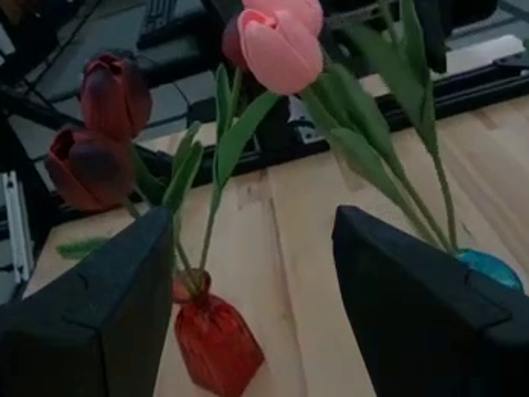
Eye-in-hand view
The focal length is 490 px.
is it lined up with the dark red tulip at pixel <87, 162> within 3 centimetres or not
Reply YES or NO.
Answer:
NO
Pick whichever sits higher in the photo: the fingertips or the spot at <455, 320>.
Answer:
The fingertips are higher in the photo.
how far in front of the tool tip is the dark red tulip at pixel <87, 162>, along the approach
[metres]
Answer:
0.088 metres in the pointing direction.
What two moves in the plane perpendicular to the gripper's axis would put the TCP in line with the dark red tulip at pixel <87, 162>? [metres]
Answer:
You'd move 0.061 metres to the left and 0.023 metres down.
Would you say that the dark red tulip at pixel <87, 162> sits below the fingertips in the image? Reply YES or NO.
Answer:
NO.
